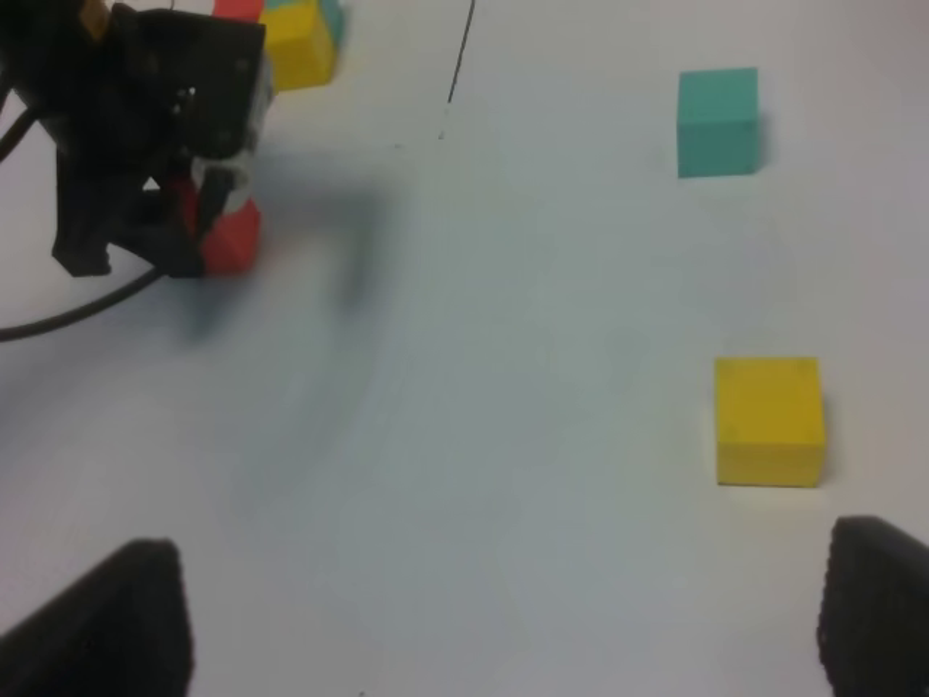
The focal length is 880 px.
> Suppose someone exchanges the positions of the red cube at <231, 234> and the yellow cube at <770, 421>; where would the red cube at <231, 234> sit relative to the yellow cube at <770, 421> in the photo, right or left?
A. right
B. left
A
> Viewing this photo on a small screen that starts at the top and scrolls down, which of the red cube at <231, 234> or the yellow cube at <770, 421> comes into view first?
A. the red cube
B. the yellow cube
A
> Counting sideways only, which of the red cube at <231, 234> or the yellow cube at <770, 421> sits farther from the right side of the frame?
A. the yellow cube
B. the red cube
B
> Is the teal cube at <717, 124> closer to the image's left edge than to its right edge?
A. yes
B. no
B
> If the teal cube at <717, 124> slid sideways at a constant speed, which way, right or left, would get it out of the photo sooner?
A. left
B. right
B
